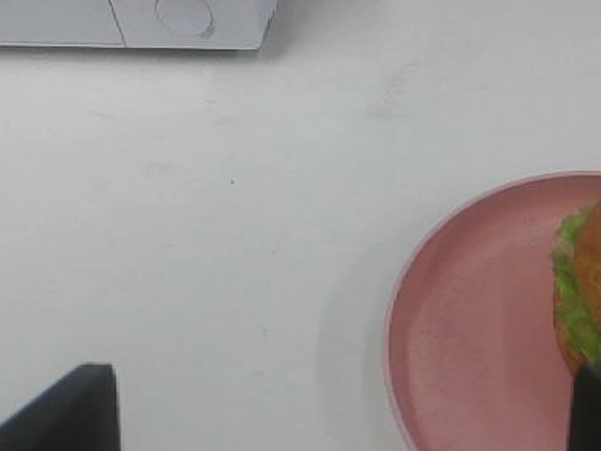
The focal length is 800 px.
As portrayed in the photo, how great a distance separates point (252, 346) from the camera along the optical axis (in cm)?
40.1

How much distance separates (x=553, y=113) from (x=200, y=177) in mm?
218

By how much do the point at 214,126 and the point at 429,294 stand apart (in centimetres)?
18.7

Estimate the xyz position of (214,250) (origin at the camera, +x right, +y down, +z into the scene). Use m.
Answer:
(-0.047, 0.014, 0.441)

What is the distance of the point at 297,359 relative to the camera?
39.3cm

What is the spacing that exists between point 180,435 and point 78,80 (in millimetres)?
275

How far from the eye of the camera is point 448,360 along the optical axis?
37.9 centimetres

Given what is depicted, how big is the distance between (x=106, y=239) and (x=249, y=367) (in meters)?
0.121

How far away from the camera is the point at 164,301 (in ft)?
1.392

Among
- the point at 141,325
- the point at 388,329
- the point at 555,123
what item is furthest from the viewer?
the point at 555,123

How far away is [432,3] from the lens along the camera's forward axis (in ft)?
1.833

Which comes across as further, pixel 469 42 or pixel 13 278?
pixel 469 42

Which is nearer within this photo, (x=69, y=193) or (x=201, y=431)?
(x=201, y=431)

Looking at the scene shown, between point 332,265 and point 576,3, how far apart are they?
0.898 feet

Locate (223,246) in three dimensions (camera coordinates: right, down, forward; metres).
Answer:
(-0.042, 0.011, 0.443)

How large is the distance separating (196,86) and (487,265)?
23.4 cm

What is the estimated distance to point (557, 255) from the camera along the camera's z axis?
0.346 metres

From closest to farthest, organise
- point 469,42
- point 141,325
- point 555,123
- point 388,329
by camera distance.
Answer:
point 388,329 < point 141,325 < point 555,123 < point 469,42

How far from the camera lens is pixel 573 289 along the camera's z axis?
12.82 inches

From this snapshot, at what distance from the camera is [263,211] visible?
455 millimetres

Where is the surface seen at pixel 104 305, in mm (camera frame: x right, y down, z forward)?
(-103, 42, 428)

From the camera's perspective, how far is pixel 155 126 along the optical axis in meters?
0.510

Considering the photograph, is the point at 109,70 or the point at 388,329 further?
the point at 109,70
